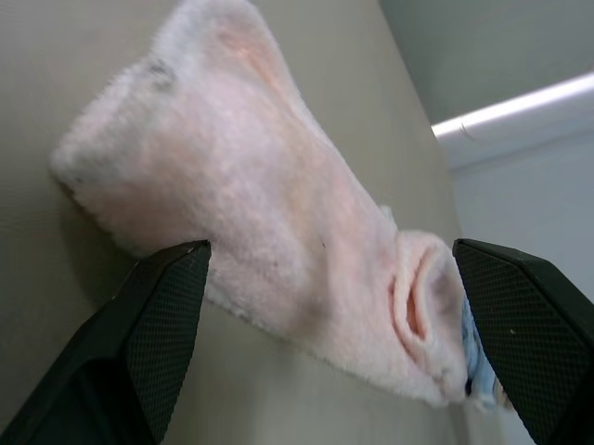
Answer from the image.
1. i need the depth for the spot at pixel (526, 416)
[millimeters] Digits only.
73
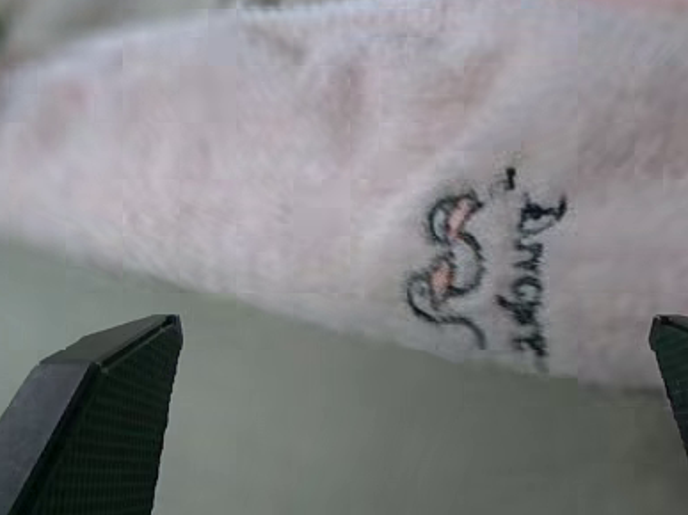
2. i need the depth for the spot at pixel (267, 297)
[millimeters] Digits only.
174
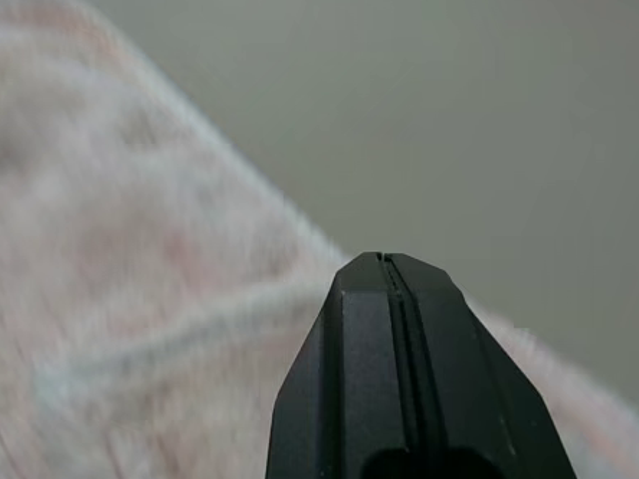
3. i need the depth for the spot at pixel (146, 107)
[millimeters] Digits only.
221
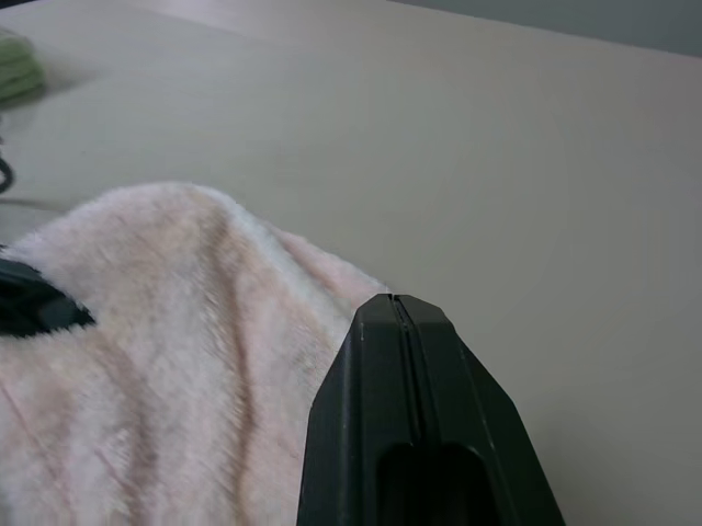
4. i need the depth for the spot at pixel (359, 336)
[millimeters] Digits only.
73
